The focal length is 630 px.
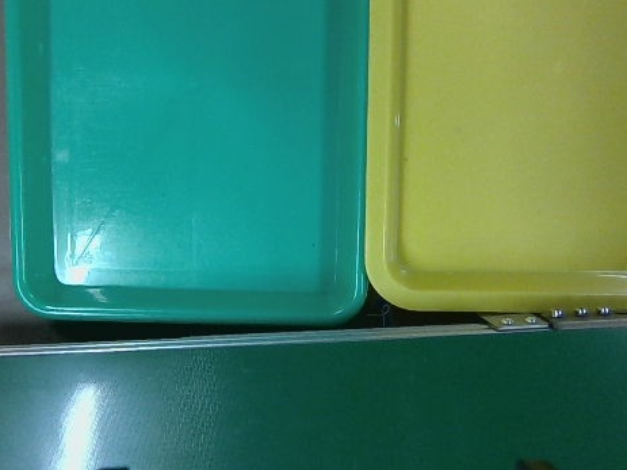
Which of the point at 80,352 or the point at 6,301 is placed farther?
the point at 6,301

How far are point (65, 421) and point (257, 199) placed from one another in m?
0.20

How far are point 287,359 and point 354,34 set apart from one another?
22.3cm

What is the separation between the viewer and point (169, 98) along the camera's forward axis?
0.45m

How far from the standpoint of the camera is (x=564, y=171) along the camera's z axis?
45.7cm

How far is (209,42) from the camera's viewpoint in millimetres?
447

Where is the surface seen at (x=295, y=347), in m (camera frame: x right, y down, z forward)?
(-0.011, 0.071, 0.396)

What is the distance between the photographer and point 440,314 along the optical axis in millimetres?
452

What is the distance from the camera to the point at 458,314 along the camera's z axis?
44.7 centimetres

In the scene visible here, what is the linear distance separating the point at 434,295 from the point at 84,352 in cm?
23.4

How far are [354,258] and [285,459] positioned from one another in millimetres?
142

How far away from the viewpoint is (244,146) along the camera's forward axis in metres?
0.45

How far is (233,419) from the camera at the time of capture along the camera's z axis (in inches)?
15.81

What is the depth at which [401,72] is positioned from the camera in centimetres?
44.1

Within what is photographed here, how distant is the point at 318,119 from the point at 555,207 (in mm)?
179

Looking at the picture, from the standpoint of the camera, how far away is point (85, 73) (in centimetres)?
44.7

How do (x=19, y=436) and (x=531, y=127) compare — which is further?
(x=531, y=127)

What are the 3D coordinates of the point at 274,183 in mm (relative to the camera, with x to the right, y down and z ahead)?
(-29, -37, 456)

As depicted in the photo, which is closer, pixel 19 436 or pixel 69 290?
pixel 19 436

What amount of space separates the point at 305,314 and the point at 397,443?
104 mm

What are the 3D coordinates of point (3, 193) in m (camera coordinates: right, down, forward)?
(-0.231, -0.031, 0.457)
